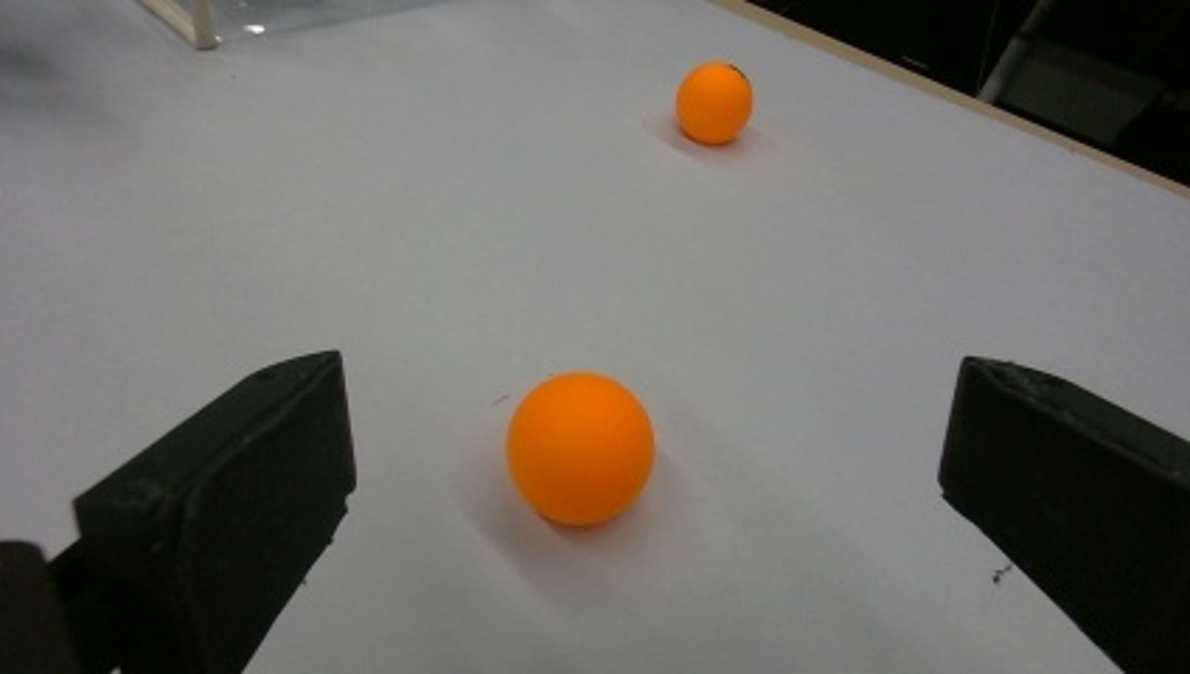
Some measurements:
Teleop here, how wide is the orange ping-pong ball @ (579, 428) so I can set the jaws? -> Approx. 37 millimeters
